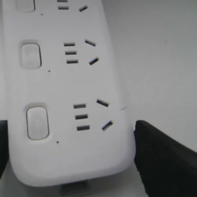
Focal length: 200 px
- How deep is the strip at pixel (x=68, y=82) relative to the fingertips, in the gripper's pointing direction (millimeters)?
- About 12 millimeters.
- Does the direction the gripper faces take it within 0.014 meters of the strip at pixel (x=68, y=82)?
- No.
